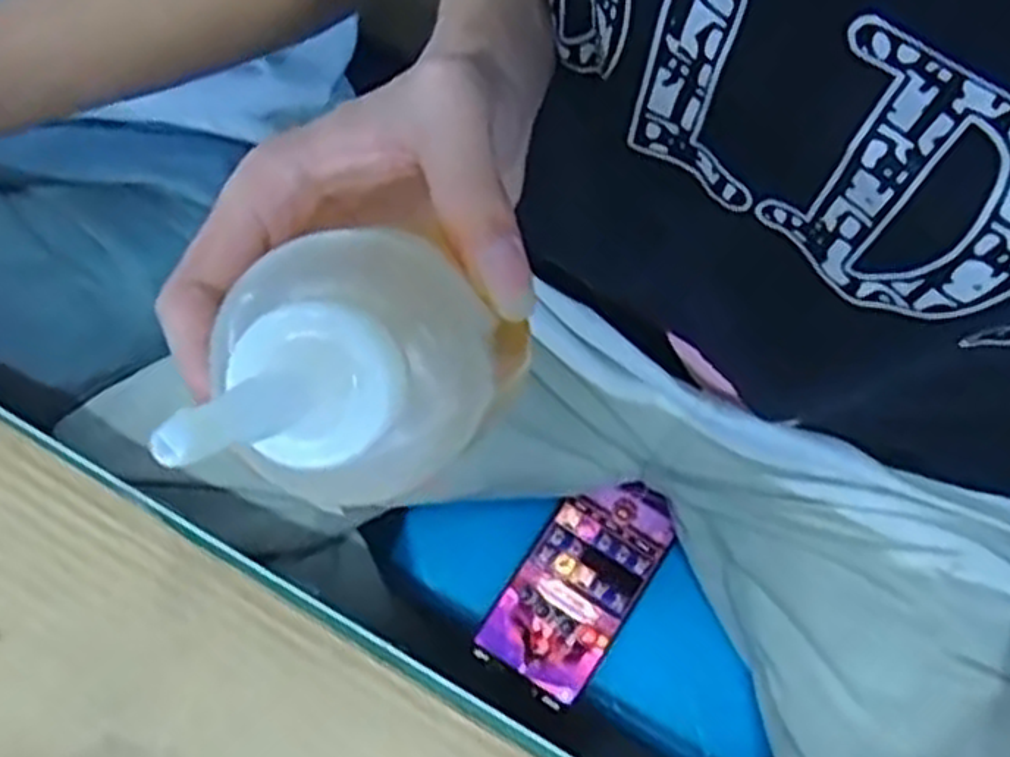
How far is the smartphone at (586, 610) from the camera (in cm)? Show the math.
Edge pixels: (640, 484), (521, 676)
Actual span parallel to the image plane ≈ 14.3 cm
Span in pixels = √((640 - 521)² + (676 - 484)²) = 226 px
Focal length ≈ 980 px
Depth = focal length · actual span / span in pixels = 980 · 14.3 / 226 = 62.0 cm
